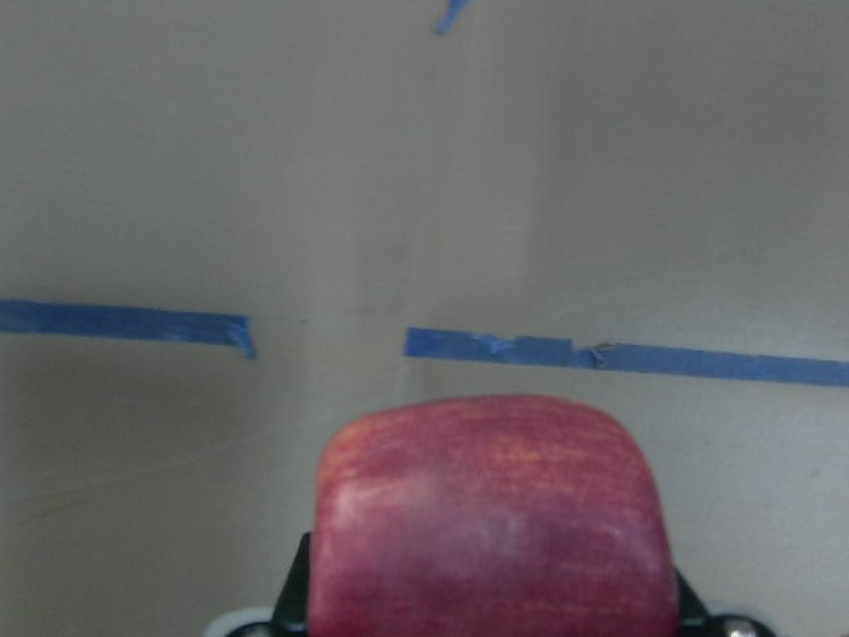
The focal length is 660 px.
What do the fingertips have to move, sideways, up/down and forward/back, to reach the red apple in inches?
It needs 0.0 inches right, 0.8 inches up and 1.2 inches back.

